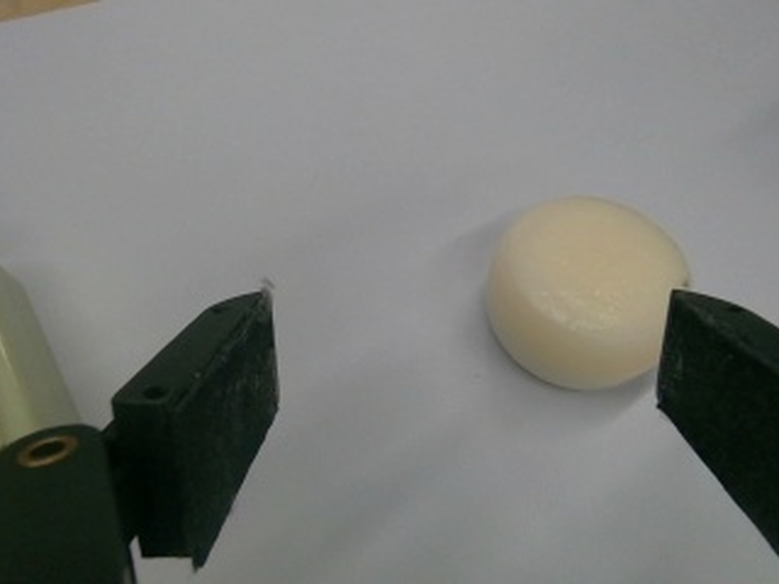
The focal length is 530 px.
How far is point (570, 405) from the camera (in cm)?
18.0
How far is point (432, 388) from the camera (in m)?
0.18
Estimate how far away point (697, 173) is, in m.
0.25
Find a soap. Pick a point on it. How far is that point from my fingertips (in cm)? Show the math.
Where the fingertips would meet: pixel (459, 327), depth: about 11.4 cm
Soap: pixel (585, 290), depth: about 16.4 cm
Forward = object depth - fingertip depth = 16.4 - 11.4 = 5.0 cm
Right of the fingertips: about 4.4 cm
Down from the fingertips: about -0.8 cm
Total distance = sqrt(forward^2 + right^2 + down^2) = sqrt(5.0^2 + 4.4^2 + (-0.8)^2) = 6.7 cm
